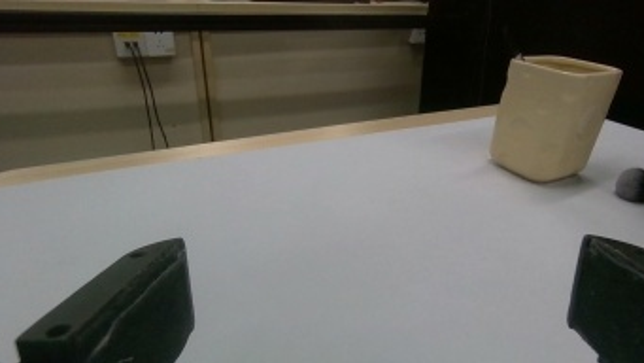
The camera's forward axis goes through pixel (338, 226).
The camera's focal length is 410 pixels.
1. how far is the cup from the camera along each axis (x right, y down, z forward)? give three numbers in mm.
(199, -122, 362)
2. Using a camera-centered coordinate system with x right, y down, z forward, where is the socket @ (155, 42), in mm?
(-567, -570, 1260)
